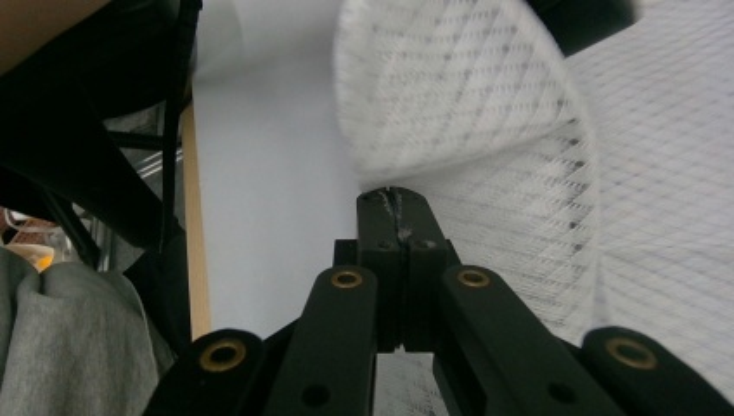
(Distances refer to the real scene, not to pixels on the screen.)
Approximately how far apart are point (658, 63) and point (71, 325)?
336mm

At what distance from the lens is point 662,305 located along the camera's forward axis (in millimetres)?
126

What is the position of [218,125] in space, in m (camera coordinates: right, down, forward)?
(-0.097, -0.054, 0.246)

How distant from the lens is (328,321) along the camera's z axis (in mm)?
61

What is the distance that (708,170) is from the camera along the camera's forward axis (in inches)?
5.52

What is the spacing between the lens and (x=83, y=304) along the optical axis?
0.763 feet

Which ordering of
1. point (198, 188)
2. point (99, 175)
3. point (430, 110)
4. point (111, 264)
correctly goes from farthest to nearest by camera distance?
point (111, 264)
point (99, 175)
point (198, 188)
point (430, 110)

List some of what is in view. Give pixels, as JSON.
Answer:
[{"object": "mesh cloth", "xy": [483, 104]}]

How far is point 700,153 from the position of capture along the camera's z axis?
14.4 cm

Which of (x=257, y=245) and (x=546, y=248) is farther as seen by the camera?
(x=257, y=245)

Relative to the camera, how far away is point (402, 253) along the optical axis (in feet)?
0.269

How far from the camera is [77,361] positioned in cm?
20.7

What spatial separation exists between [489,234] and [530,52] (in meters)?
0.066

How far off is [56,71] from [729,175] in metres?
0.363

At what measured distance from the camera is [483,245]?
14.6 centimetres

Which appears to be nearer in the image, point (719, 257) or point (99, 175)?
point (719, 257)

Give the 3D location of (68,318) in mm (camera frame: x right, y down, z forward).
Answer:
(-176, 65, 221)

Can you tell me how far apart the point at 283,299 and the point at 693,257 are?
6.30 inches
